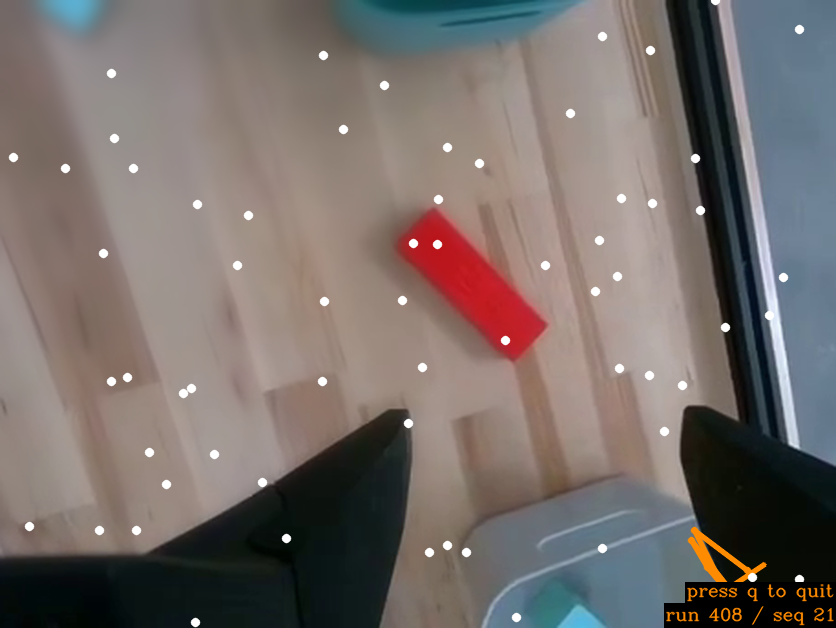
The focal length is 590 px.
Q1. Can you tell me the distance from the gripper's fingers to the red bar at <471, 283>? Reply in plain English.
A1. 21.4 centimeters.

